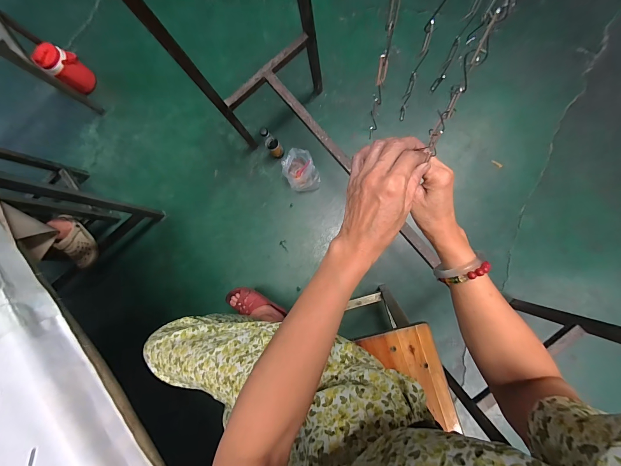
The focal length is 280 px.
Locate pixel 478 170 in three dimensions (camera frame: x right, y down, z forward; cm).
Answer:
(66.5, -24.9, 112.8)

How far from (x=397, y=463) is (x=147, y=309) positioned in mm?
1238

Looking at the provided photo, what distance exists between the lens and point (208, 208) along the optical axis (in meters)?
1.29

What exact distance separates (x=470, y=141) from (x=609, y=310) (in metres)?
0.82

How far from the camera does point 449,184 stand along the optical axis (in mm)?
325

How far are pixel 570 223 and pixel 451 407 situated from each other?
1.02m

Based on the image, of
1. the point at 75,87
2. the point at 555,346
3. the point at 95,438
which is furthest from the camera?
the point at 75,87

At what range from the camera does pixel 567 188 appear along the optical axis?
1.08 metres

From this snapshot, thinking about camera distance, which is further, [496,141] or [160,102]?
[160,102]

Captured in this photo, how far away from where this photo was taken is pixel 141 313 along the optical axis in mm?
1194

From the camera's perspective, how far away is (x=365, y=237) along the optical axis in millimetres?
292

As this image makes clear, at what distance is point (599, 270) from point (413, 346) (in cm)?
109.9

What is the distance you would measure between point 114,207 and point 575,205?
69.92 inches

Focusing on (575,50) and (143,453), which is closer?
(143,453)

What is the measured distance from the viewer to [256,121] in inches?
50.70

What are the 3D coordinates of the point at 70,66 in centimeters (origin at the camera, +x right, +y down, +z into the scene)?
(-111.5, -77.3, 132.3)

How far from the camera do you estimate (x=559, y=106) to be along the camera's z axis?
111.2 centimetres

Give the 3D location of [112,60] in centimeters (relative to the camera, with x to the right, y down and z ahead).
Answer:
(-95.8, -83.4, 137.6)

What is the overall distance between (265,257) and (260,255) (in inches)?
0.92

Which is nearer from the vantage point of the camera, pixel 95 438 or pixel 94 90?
pixel 95 438

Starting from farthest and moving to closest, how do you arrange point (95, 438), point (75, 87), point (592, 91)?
point (75, 87), point (592, 91), point (95, 438)

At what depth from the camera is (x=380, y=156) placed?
0.30m

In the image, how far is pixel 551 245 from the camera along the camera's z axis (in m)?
1.08
